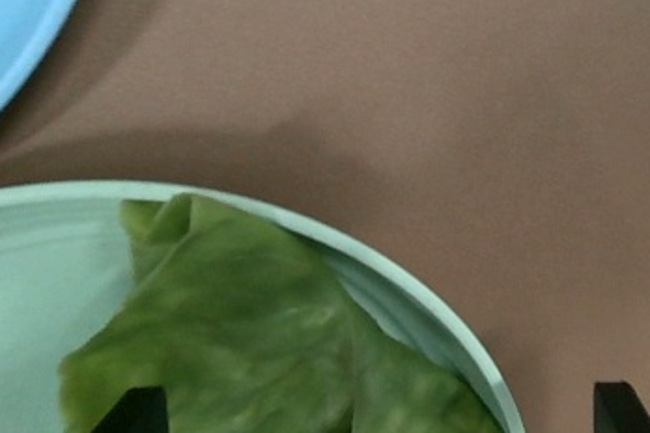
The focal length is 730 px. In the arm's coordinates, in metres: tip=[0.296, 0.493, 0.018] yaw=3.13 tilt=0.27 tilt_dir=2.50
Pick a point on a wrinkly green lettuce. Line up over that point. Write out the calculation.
Wrinkly green lettuce: pixel (273, 366)
Spot straight below the gripper: (382, 394)
Offset right in the image ≈ -0.024 m
Offset up in the image ≈ 0.016 m
Image right, in the arm's axes = (cos(yaw), sin(yaw)) = (cos(3.13), sin(3.13)) = (-1.000, 0.012)
Image up, in the arm's axes = (-sin(yaw), cos(yaw)) = (-0.012, -1.000)
Move = offset right × image right + offset up × image up = -0.024 × (-1.000, 0.012) + 0.016 × (-0.012, -1.000) = (0.024, -0.016) m
New position = tip + move = (0.296, 0.493) + (0.024, -0.016) = (0.320, 0.477) m
Length of the move = √(0.024² + (-0.016)²) = 0.029 m
Already lined up (within 0.02 m)? 0.029 ≥ 0.02, so no
